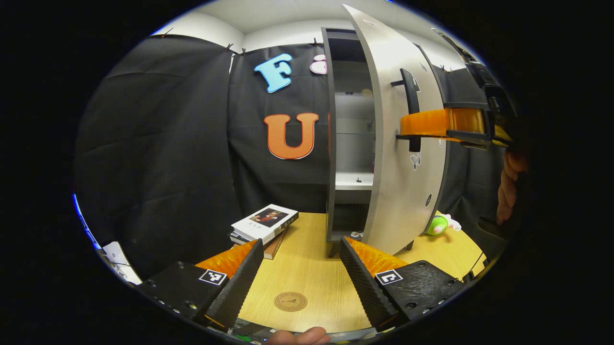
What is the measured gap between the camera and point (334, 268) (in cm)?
43.7

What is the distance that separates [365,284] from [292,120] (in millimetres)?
873

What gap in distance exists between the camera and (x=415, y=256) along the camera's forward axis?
0.407 metres

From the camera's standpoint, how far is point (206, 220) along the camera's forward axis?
0.754 metres

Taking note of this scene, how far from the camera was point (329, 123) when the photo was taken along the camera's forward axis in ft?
1.189

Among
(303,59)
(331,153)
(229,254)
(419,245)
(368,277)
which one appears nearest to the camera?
(368,277)

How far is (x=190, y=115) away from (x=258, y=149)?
494 millimetres

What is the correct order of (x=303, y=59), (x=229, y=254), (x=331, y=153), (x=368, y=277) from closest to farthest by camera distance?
(x=368, y=277)
(x=229, y=254)
(x=331, y=153)
(x=303, y=59)

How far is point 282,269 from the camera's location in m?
0.431

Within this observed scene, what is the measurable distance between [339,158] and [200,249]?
104.4cm

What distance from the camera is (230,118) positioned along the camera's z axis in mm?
824

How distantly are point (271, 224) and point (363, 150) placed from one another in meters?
0.522

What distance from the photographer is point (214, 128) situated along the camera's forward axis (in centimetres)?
75.0

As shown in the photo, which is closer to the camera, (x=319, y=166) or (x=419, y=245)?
(x=419, y=245)

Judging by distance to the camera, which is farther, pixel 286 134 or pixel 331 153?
pixel 286 134

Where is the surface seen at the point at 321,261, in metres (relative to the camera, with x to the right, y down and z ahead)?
(0.056, 0.361, 0.477)

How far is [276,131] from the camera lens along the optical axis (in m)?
0.840

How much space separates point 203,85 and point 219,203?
0.853 m

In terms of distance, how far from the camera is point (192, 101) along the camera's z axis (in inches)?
23.59

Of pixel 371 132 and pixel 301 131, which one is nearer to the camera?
pixel 371 132

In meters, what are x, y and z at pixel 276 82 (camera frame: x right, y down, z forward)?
(-0.185, -0.661, 0.798)

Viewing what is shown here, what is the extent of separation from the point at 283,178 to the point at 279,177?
0.024 m

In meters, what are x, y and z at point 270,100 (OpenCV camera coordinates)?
(-0.216, -0.510, 0.820)
